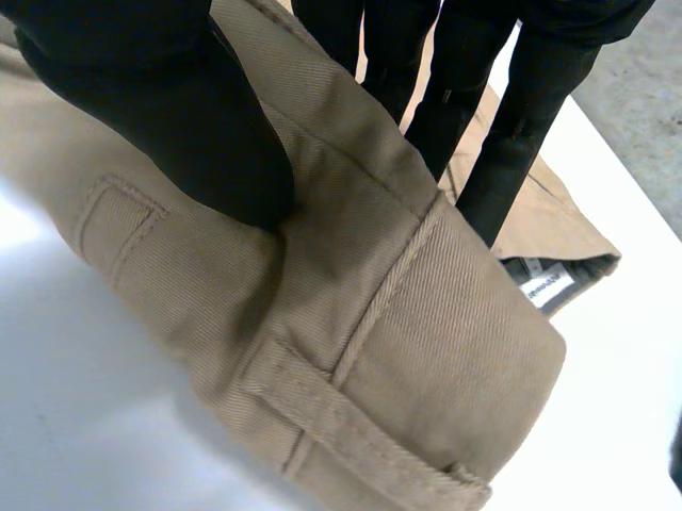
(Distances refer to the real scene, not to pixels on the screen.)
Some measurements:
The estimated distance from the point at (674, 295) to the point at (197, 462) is 49.2cm.
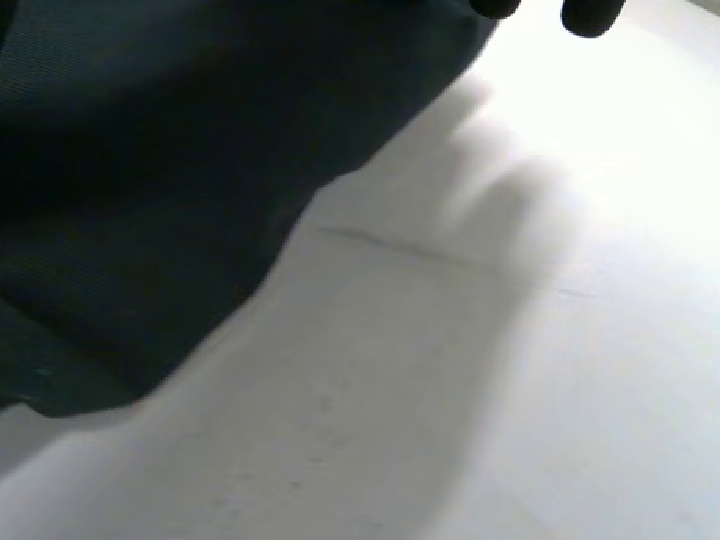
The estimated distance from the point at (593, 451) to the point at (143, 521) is 9.7cm.
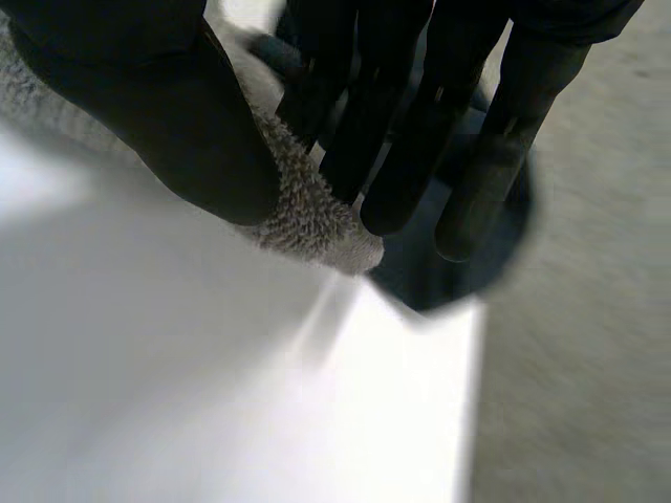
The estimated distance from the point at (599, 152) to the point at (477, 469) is 78.6cm.
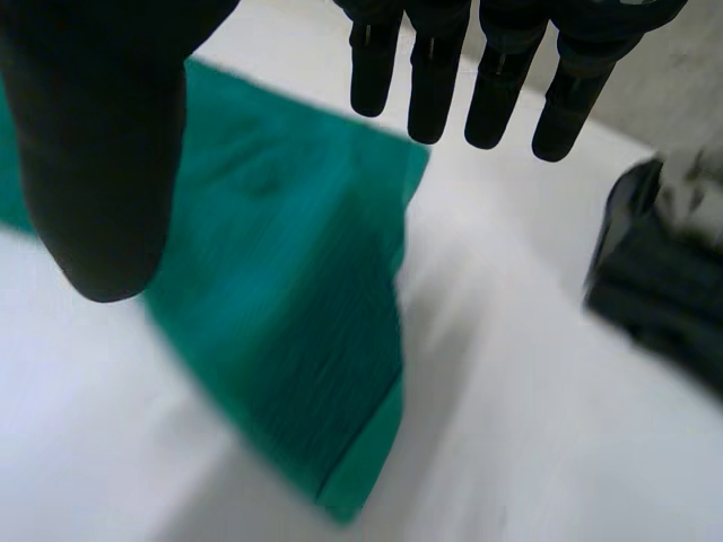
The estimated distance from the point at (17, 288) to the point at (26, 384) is 5.0cm.
